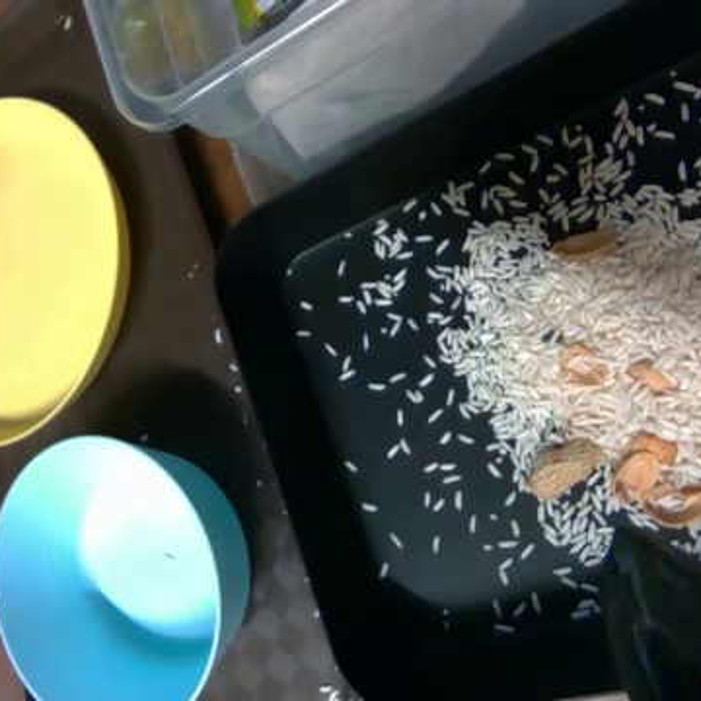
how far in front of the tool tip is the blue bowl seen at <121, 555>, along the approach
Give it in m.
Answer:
around 0.158 m
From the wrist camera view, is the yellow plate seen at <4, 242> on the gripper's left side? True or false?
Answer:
true
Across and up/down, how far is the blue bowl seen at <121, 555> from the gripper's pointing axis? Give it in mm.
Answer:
77 mm to the left; 142 mm down
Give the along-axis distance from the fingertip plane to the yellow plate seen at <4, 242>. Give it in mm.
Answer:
around 265 mm
